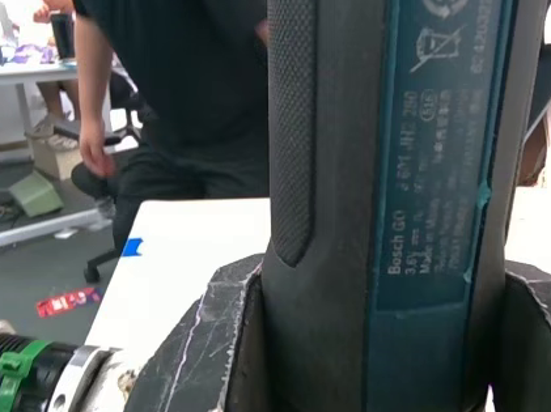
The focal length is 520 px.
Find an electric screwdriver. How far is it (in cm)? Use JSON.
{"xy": [406, 12], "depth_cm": 5.6}
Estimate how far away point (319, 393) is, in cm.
7.3
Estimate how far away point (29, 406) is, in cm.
22.5
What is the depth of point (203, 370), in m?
0.060
